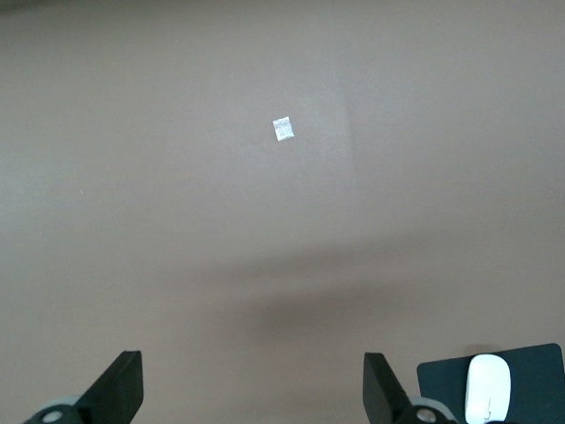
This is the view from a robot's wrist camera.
The range from the camera to the mouse at 487,388 is 53 cm.
From where the picture was taken, the spot at pixel 293,9 is about 52 cm away.
The camera sees the small white scrap at 282,128 at a depth of 54 cm.
